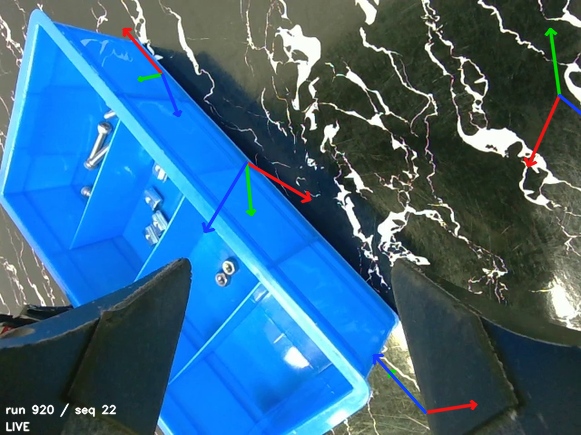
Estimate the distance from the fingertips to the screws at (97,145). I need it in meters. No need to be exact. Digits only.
0.31

